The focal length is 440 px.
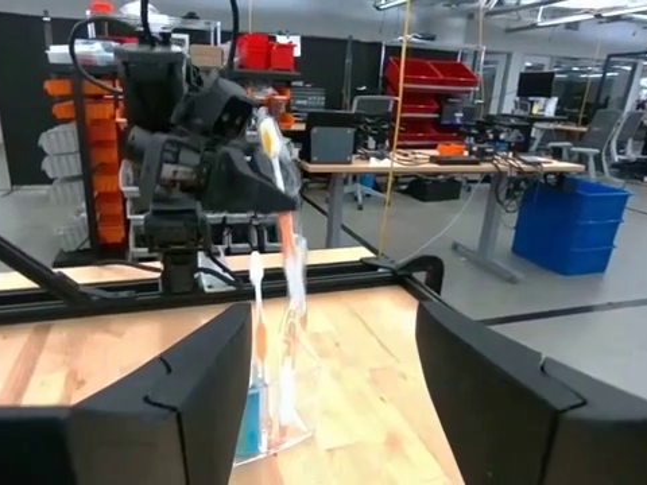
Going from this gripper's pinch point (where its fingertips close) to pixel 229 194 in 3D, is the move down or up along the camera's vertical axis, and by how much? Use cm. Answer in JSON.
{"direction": "up", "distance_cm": 6.1}

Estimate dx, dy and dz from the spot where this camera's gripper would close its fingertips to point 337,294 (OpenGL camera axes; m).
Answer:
(0.018, -0.063, -0.589)

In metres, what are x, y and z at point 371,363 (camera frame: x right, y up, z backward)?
(0.056, -0.145, -0.530)

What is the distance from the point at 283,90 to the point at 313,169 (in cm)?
42.4

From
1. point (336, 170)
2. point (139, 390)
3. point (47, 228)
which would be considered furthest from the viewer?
point (47, 228)

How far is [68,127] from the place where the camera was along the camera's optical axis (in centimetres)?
229.2

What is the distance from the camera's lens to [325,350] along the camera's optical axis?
54.6cm

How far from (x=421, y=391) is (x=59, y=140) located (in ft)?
8.182

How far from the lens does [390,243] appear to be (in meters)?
3.480

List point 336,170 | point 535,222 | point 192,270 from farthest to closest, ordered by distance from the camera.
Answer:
point 535,222
point 336,170
point 192,270

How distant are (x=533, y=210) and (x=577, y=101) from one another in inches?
117.25

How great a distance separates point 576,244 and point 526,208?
422 millimetres

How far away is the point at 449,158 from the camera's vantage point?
2644 millimetres

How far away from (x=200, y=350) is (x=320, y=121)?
2.248 metres

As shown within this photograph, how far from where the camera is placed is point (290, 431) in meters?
0.414

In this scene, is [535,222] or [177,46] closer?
[177,46]

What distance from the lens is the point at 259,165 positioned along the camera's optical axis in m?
0.385

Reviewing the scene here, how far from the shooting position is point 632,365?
83.99 inches

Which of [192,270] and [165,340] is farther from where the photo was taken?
[192,270]

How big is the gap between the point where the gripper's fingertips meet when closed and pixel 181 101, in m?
0.360

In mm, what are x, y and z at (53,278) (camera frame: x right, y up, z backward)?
(-359, -47, -550)

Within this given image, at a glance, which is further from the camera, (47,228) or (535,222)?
(535,222)

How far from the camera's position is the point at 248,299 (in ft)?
2.168

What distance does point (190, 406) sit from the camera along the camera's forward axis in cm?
6.0

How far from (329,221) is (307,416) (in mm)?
2319

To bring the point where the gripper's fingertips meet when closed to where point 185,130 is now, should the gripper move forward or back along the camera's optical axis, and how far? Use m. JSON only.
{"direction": "forward", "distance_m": 0.280}

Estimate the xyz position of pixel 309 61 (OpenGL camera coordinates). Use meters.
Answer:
(-0.170, 2.050, -4.934)
